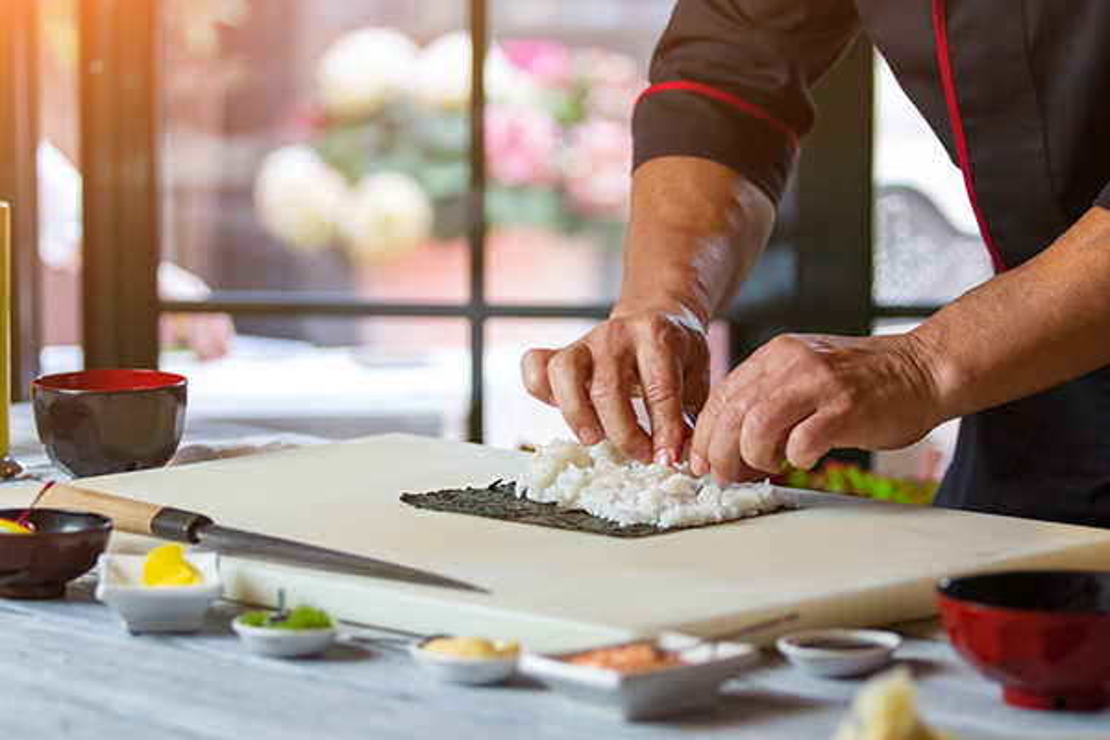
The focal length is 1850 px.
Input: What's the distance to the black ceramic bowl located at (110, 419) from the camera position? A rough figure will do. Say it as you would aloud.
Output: one hundred thirty-seven centimetres
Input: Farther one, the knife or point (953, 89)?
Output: point (953, 89)
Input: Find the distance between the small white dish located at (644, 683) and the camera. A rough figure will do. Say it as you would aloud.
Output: eighty-five centimetres
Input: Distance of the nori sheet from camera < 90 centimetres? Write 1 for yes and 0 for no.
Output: 0
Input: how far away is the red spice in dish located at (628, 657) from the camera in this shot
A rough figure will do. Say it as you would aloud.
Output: eighty-eight centimetres
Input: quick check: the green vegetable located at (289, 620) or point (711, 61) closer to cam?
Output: the green vegetable located at (289, 620)
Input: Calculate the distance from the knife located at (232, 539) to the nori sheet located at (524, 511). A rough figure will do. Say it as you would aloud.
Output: twenty-four centimetres
